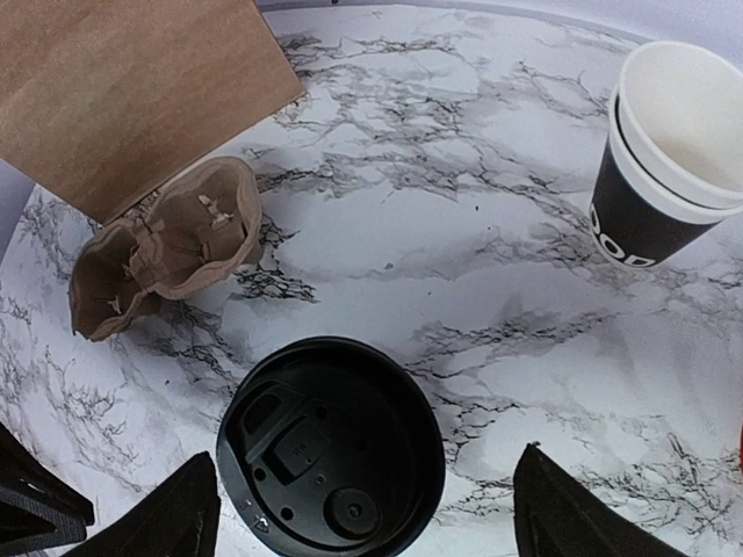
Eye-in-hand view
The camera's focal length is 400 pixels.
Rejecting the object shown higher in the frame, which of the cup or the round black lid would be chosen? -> the round black lid
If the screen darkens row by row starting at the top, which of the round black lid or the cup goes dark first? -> the cup
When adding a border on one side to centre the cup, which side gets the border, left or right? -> right
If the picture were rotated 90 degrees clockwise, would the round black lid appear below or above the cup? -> above
